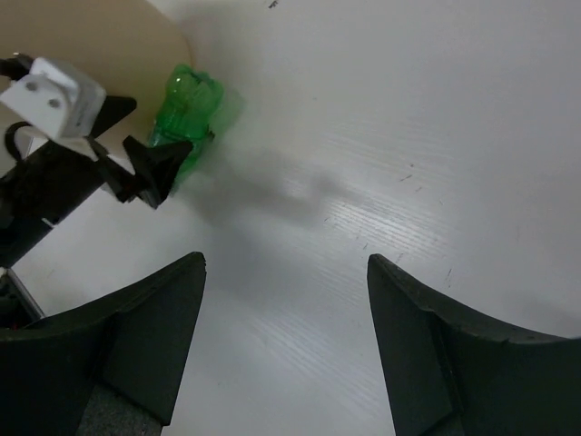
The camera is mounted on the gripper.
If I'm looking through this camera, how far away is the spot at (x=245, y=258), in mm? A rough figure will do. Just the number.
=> 379
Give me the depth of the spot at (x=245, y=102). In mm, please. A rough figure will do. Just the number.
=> 415
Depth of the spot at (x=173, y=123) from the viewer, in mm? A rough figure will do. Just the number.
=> 396
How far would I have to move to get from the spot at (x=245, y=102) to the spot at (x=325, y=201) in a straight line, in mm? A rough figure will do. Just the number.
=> 167
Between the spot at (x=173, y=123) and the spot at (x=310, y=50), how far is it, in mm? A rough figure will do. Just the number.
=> 168
